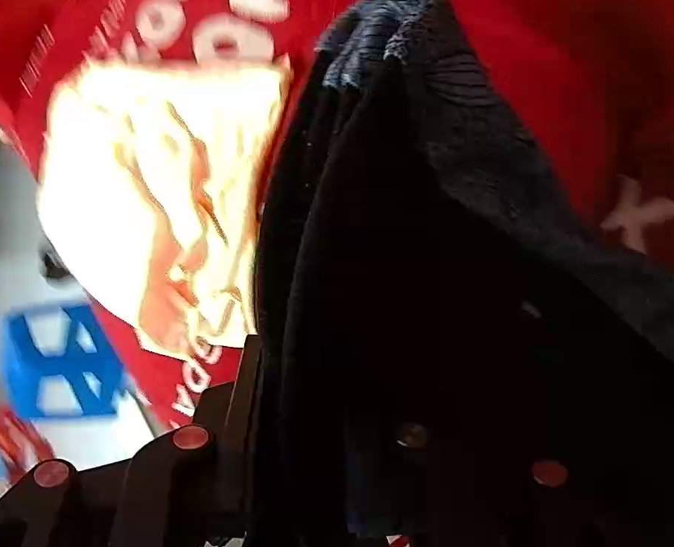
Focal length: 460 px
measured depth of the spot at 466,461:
2.9 inches
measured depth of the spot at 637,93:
8.7 inches
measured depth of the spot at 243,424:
3.4 inches
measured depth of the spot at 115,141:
19.7 inches
